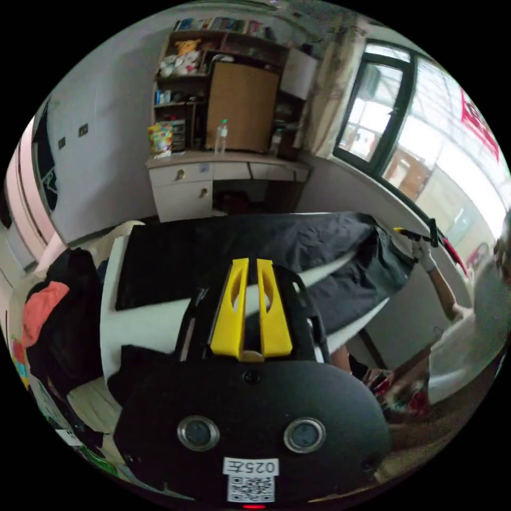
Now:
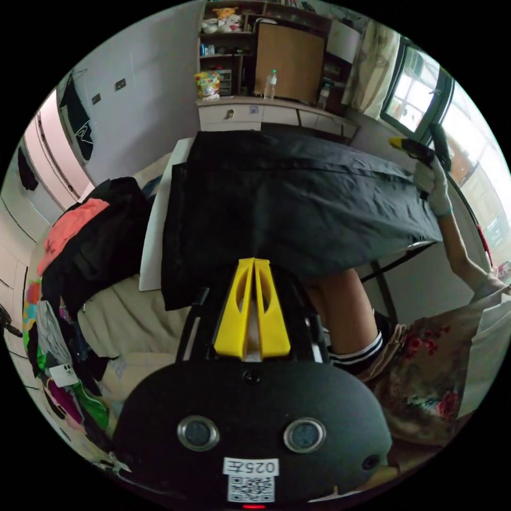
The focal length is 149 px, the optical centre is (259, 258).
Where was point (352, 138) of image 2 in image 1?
[305, 181]
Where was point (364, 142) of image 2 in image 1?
[319, 182]
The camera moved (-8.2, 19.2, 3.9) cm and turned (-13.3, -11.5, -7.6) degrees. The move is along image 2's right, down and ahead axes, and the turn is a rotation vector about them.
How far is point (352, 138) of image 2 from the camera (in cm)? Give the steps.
Match in image 1: (305, 181)
Lens distortion: too large to triangulate
Estimated depth ≈ 105.6 cm
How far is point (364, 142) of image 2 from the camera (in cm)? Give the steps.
Match in image 1: (319, 182)
Lens distortion: too large to triangulate
Estimated depth ≈ 96.9 cm
